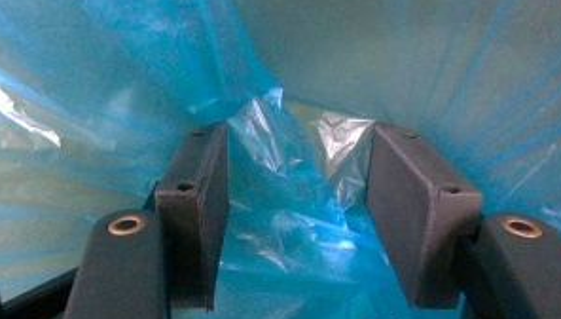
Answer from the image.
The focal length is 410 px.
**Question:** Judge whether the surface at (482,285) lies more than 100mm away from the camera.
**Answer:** no

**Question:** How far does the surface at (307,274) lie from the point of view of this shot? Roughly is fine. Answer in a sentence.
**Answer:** The depth is 132mm.

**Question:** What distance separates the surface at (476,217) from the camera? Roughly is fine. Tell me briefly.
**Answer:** Roughly 77mm.

